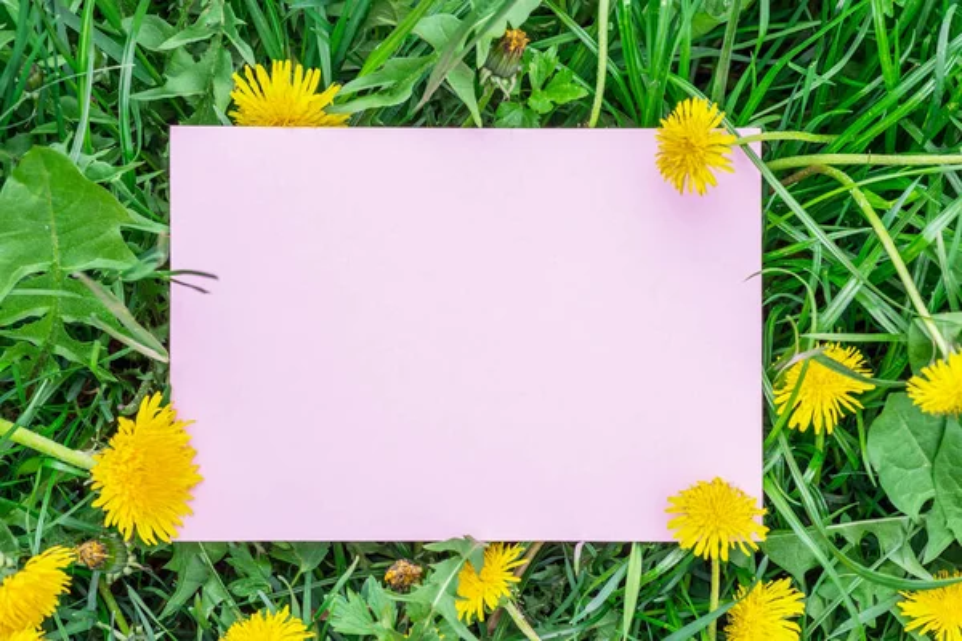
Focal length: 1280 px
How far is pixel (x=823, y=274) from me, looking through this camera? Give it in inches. Pixel (x=823, y=274) sits about 18.4 inches away.
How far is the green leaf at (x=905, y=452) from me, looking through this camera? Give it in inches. The green leaf at (x=905, y=452) sits about 18.3 inches away.
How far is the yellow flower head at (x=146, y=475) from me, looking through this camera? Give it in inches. The yellow flower head at (x=146, y=475) sits about 17.1 inches away.
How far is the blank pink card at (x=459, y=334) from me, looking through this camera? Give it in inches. The blank pink card at (x=459, y=334) sits about 18.1 inches away.
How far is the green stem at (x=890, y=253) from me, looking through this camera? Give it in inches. The green stem at (x=890, y=253) sits about 17.7 inches away.
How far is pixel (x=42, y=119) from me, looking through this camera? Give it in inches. Pixel (x=42, y=119) sits about 18.1 inches away.
